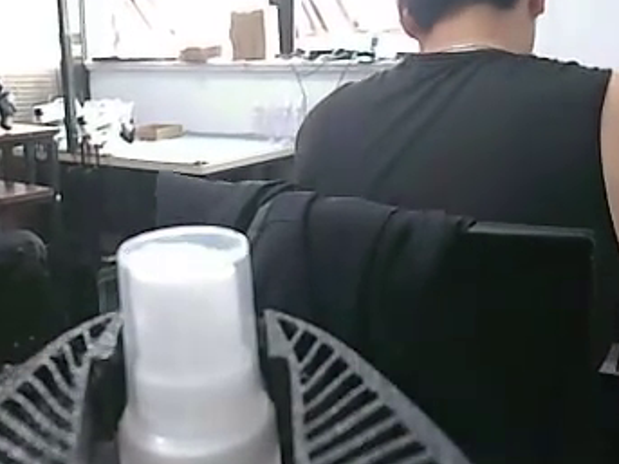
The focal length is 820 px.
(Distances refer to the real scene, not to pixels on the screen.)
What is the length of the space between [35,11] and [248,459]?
377.5cm

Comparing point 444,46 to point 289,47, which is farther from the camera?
point 289,47

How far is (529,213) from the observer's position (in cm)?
81.6

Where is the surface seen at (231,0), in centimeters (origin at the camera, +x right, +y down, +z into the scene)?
(-31.2, -93.5, 325.5)

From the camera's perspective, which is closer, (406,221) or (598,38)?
(406,221)

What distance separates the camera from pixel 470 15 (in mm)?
930

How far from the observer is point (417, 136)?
867 millimetres

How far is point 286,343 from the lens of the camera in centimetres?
12.3

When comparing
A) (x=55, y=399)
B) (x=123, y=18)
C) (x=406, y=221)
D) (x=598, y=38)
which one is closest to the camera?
(x=55, y=399)

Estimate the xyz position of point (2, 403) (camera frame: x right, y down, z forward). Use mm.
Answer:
(-39, 22, 103)

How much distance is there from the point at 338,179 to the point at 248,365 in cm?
79.2

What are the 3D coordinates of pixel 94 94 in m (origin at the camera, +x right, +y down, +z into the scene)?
(-0.995, -0.636, 3.704)

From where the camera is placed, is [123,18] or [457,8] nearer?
[457,8]

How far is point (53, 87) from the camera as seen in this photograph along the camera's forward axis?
143.56 inches

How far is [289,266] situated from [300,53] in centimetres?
245.9

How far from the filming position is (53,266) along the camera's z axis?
2585mm

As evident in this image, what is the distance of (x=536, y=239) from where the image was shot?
2.375 ft

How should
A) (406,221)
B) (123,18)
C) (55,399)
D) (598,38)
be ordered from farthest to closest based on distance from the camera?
(123,18), (598,38), (406,221), (55,399)

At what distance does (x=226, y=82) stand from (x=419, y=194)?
2509 mm

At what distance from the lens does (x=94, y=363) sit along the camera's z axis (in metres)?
0.114

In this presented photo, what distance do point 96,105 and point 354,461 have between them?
3.019 metres

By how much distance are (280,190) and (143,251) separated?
2.319 ft

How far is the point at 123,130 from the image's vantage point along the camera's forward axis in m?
2.967
